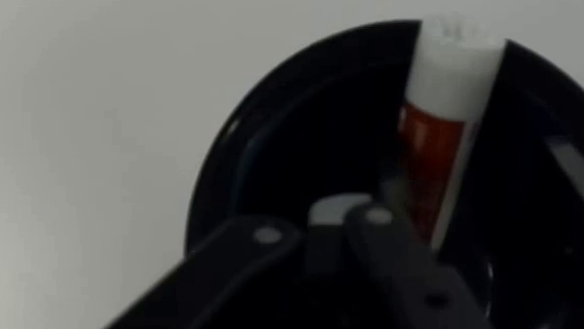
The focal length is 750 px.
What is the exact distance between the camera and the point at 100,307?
9.41 inches

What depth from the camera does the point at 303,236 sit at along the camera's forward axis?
0.125 metres

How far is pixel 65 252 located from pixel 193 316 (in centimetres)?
15.2

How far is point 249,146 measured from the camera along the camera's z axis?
0.165 meters

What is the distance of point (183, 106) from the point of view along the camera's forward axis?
0.258 metres

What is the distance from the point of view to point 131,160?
252 millimetres

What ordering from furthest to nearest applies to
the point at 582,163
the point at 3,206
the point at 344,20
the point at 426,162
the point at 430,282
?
the point at 344,20 → the point at 3,206 → the point at 426,162 → the point at 582,163 → the point at 430,282

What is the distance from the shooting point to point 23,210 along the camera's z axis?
0.803 feet

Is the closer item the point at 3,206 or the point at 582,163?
the point at 582,163

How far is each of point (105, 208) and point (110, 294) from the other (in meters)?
0.027

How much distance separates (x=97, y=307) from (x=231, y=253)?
0.136 m

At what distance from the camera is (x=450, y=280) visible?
0.102m

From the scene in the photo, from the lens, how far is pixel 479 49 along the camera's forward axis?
0.514 feet

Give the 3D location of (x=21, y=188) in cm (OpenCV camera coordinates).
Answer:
(-8.6, 0.7, 24.7)

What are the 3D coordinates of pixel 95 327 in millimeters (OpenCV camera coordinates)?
(-59, 49, 237)

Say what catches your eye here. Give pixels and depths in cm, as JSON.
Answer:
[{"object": "reddish-orange label", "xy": [432, 151], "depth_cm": 16.9}]

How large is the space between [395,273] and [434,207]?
7.4 cm
